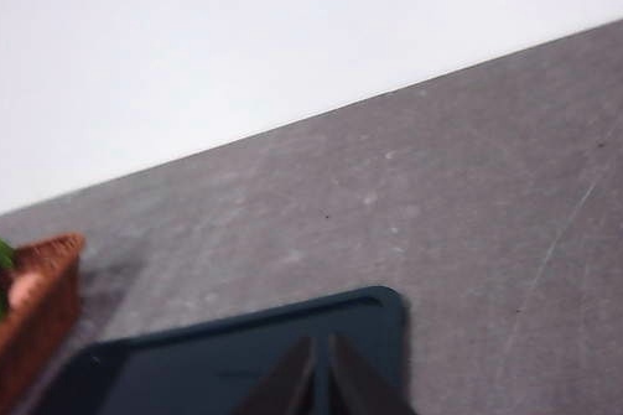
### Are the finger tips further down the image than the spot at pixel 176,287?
Yes.

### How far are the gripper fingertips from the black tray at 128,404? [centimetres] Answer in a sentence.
Distance is 29.3cm.

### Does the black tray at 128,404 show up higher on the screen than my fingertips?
No.

